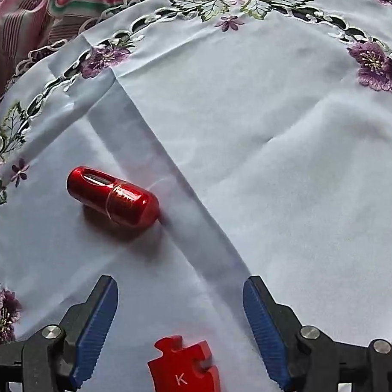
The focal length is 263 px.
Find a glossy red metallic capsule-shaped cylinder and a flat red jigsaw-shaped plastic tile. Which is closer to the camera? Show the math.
Glossy red metallic capsule-shaped cylinder: at (113, 197), depth ≈ 15.5 cm
Flat red jigsaw-shaped plastic tile: at (184, 377), depth ≈ 11.3 cm
Comparison: 11.3 < 15.5
Closer: flat red jigsaw-shaped plastic tile
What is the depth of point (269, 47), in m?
0.192
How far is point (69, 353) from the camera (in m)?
0.065
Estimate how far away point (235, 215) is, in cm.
15.2
